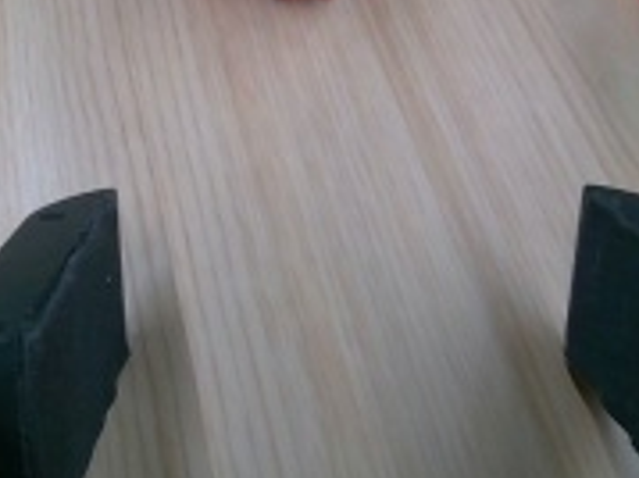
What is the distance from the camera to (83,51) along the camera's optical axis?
12.9cm

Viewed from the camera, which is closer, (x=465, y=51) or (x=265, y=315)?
(x=265, y=315)

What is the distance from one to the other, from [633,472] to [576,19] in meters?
0.08

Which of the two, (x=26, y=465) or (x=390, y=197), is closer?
(x=26, y=465)

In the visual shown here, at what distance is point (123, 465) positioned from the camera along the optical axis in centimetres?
10.0

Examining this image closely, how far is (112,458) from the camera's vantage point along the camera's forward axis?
100mm

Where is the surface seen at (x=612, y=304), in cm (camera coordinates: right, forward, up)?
(3.1, 8.4, -0.7)

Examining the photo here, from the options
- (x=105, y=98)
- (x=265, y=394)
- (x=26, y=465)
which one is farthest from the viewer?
(x=105, y=98)

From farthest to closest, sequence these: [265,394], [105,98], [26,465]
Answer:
[105,98] → [265,394] → [26,465]

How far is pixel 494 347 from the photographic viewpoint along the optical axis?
0.11 m

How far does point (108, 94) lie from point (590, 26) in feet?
0.28

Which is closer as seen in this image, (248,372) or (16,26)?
(248,372)

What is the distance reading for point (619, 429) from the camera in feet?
0.34

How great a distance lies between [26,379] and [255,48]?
8.3 cm

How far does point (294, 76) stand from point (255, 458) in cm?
6.2

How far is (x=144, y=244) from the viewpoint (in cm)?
11.4

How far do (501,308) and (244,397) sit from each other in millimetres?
38

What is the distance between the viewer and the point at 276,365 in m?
0.11

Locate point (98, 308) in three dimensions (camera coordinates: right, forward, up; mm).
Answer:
(-23, 79, -7)

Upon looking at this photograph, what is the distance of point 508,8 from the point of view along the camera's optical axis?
13.7 centimetres

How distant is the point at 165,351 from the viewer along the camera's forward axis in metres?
0.11

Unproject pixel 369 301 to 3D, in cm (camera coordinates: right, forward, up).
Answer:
(0.7, 11.1, -0.9)
